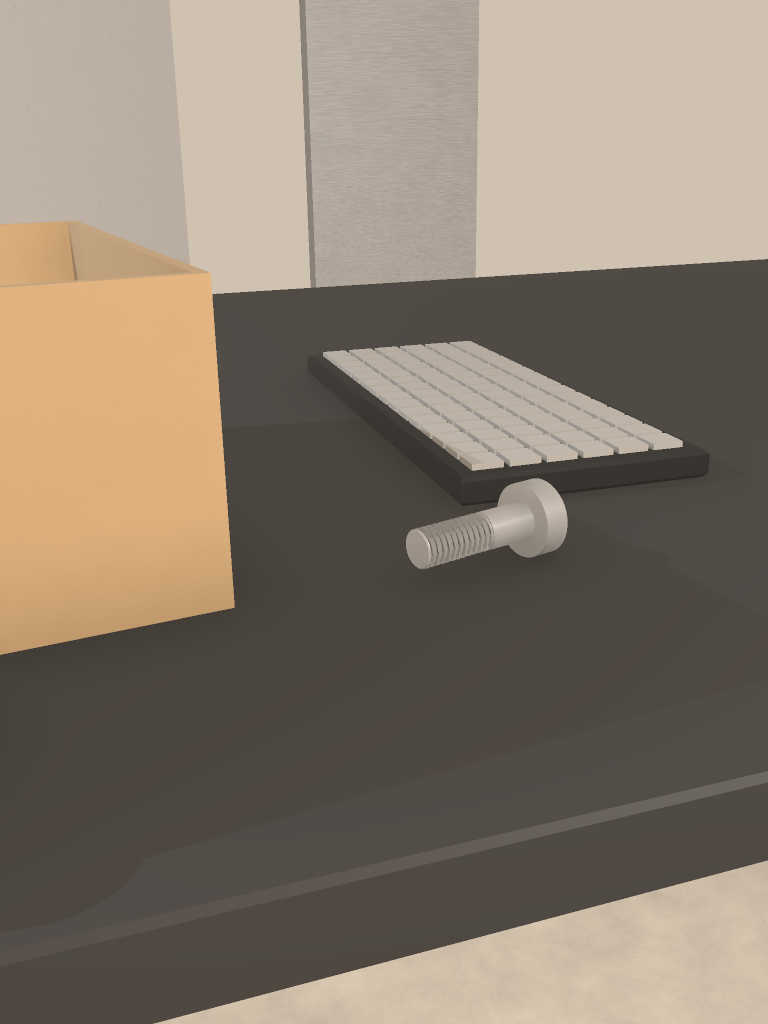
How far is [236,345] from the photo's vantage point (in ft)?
2.80

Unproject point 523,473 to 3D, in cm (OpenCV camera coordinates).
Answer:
(6.4, -1.8, 48.3)

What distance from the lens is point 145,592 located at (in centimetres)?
36.5

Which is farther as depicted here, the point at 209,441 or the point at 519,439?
the point at 519,439

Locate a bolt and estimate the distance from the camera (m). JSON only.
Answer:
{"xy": [511, 523], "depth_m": 0.405}

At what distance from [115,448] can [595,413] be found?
30.2 centimetres

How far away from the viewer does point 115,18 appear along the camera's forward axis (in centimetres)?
474.7

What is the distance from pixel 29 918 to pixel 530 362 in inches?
23.91

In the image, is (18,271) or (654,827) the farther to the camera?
(18,271)

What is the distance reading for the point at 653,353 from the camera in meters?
0.80

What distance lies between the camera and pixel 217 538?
0.37 metres

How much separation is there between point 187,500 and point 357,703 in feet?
0.32

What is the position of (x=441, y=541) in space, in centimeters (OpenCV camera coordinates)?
(2.1, 1.1, 38.8)

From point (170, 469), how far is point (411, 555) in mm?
97

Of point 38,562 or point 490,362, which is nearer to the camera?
point 38,562

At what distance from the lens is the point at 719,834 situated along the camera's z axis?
0.28 meters

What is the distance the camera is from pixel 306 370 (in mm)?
760

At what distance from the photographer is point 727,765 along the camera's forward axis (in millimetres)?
282
